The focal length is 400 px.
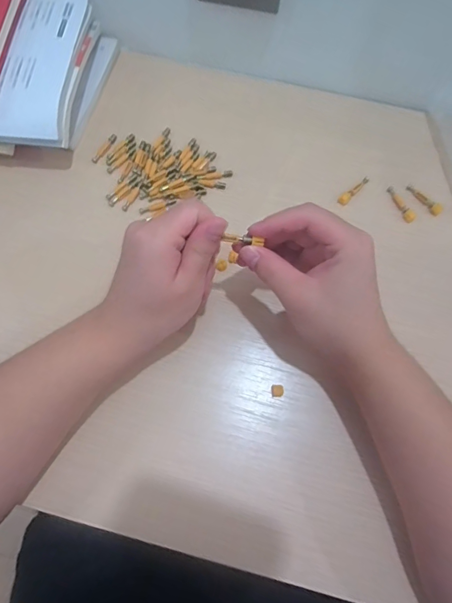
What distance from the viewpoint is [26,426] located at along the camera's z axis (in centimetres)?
28.4

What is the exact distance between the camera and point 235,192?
1.399ft

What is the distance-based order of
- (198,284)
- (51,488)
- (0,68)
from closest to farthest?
(198,284), (51,488), (0,68)

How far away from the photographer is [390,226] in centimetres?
41.4

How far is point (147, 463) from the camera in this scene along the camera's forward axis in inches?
13.42

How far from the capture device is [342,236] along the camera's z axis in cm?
27.4

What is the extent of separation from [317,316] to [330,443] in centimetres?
12.9

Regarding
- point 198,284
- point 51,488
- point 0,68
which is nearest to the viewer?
point 198,284

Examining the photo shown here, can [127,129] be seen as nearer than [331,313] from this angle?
No

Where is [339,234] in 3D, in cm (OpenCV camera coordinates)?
(7.9, -4.7, 27.5)

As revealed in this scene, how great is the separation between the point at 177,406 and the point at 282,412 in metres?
0.095

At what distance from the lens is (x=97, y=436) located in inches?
13.73

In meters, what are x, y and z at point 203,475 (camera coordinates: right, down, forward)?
(-0.019, 0.148, 0.339)

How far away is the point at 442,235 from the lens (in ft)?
1.353

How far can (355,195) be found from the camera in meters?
0.422

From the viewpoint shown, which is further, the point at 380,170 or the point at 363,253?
the point at 380,170

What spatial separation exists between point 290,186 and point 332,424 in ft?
0.813

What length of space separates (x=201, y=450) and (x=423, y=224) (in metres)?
0.317

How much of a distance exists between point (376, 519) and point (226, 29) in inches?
19.47

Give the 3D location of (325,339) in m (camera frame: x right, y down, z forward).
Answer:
(0.073, 0.028, 0.292)

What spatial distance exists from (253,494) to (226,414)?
2.73 inches

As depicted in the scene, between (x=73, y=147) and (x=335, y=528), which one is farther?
(x=73, y=147)

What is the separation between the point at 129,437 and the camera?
1.141 ft
